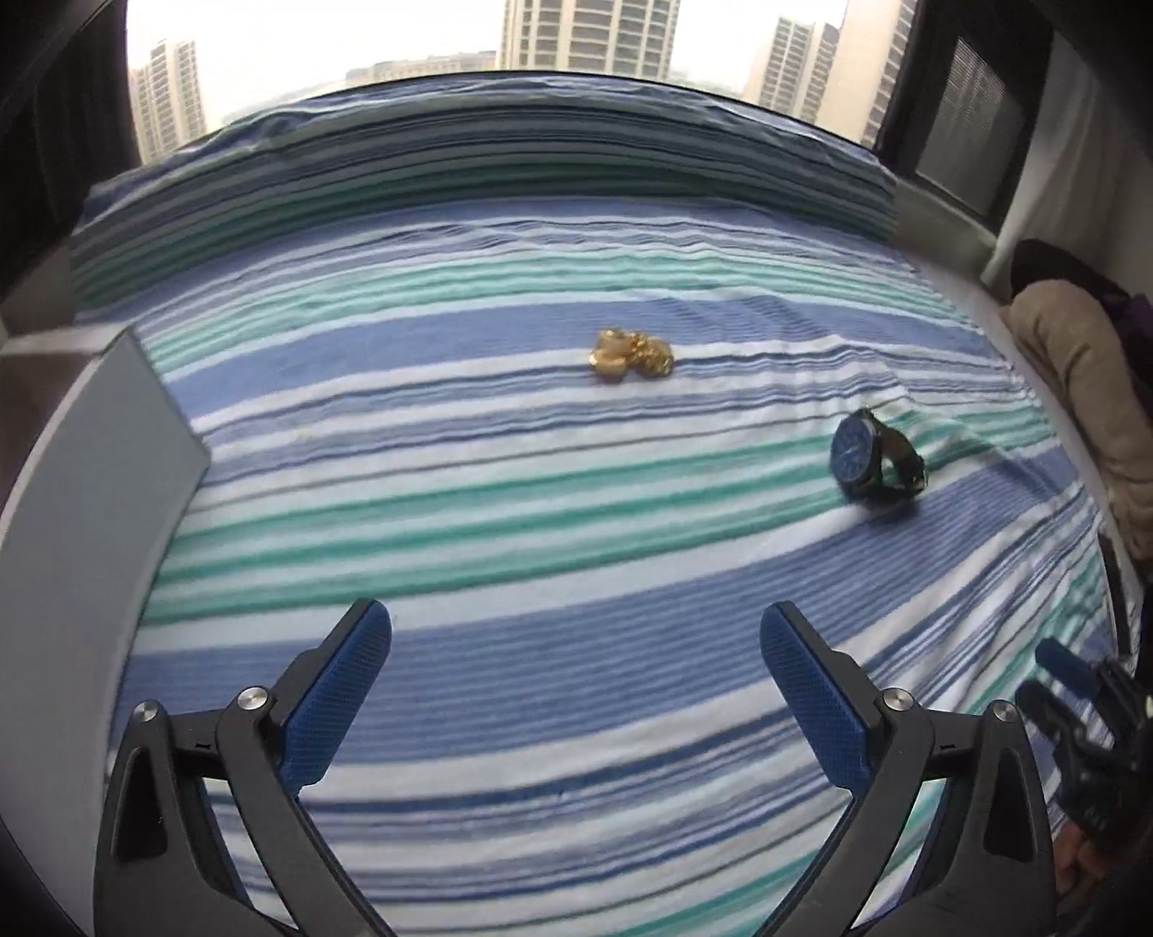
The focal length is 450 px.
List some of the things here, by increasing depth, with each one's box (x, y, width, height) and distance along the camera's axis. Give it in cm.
black wristwatch: [830, 408, 98, 92], 20.7 cm
gold jewelry: [589, 328, 86, 54], 25.0 cm

